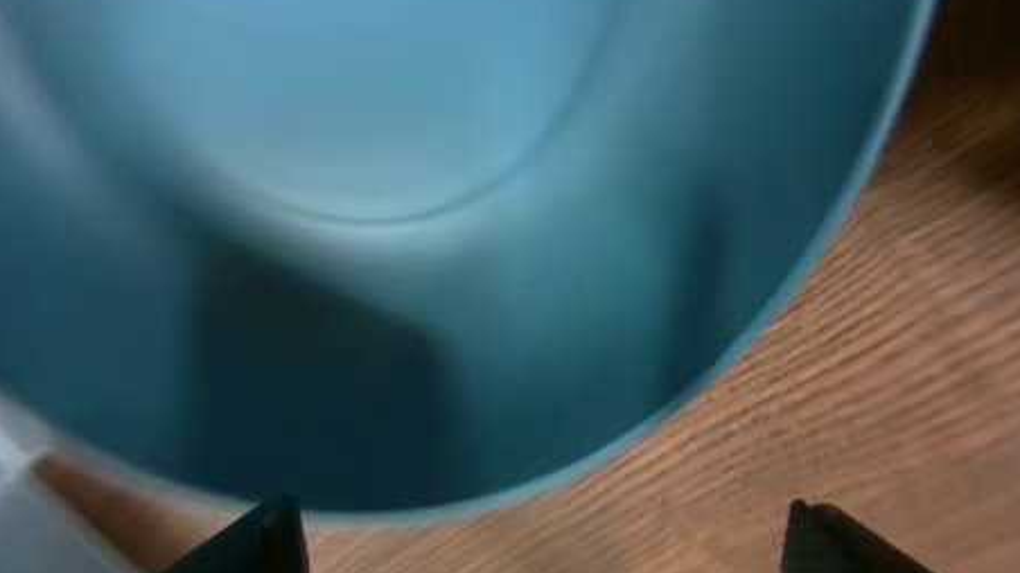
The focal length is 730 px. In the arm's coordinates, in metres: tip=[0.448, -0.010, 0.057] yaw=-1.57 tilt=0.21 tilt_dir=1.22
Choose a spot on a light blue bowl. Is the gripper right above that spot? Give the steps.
Light blue bowl: pixel (362, 152)
Spot straight below the gripper: (628, 318)
Gap right in the image ≈ -0.057 m
Gap up in the image ≈ 0.034 m
Image right, in the arm's axes = (cos(yaw), sin(yaw)) = (cos(-1.57), sin(-1.57)) = (0.001, -1.000)
Image up, in the arm's axes = (-sin(yaw), cos(yaw)) = (1.000, 0.001)
Move = gap right × image right + gap up × image up = -0.057 × (0.001, -1.000) + 0.034 × (1.000, 0.001) = (0.034, 0.057) m
New position = tip + move = (0.448, -0.010) + (0.034, 0.057) = (0.482, 0.047) m
Distance to move = √(0.034² + 0.057²) = 0.066 m
Lined up (within 0.02 m)? 0.066 ≥ 0.02, so no
